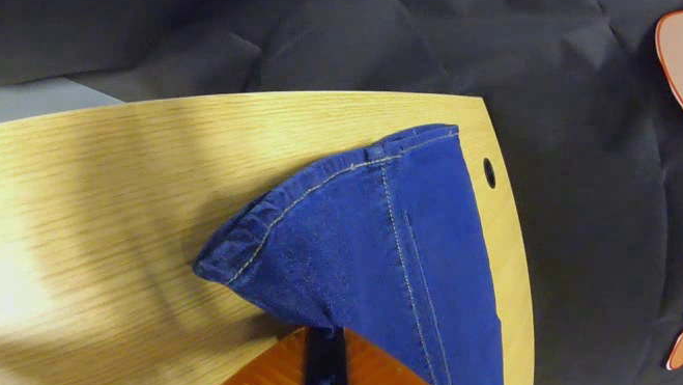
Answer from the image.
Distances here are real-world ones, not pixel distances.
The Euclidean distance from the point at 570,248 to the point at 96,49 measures forty-seven inches.
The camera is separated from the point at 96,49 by twenty-one inches.
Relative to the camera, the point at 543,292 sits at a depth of twenty-seven inches.
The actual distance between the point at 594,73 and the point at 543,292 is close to twenty-three inches.
